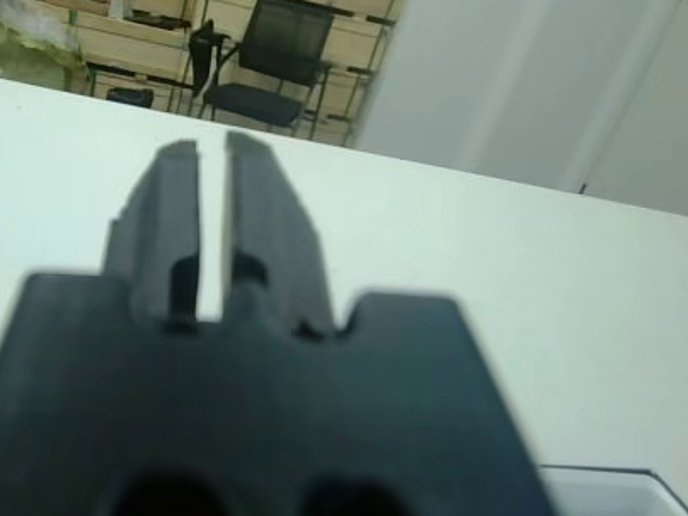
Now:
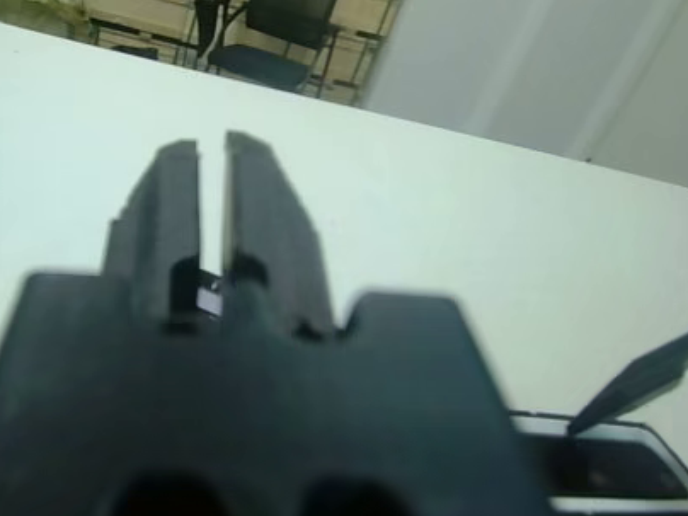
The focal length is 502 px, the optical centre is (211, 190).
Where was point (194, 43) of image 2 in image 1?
[190, 83]
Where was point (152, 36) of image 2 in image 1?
[147, 78]
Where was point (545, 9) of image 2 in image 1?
[530, 40]
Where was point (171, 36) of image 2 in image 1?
[166, 77]
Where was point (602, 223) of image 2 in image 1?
[599, 258]
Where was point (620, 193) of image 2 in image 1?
[615, 225]
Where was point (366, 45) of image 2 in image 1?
[358, 80]
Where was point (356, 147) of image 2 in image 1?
[352, 189]
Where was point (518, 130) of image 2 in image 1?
[512, 158]
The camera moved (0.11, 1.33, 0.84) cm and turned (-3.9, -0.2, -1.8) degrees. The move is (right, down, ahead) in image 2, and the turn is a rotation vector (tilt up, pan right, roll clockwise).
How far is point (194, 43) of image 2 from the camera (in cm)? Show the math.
Same point in image 1: (190, 83)
Lens distortion: small
With the camera's turn undone = (190, 83) rotated by (3.9, 0.2, 1.8) degrees = (195, 46)
Disparity in y = 46 - 43 = 3 px, too small to triangulate
Estimated depth ≈ 274.8 cm
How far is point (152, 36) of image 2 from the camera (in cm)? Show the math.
Same point in image 1: (147, 78)
Lens distortion: small
With the camera's turn undone = (147, 78) rotated by (3.9, 0.2, 1.8) degrees = (152, 40)
Disparity in y = 40 - 36 = 4 px, too small to triangulate
Estimated depth ≈ 279.5 cm
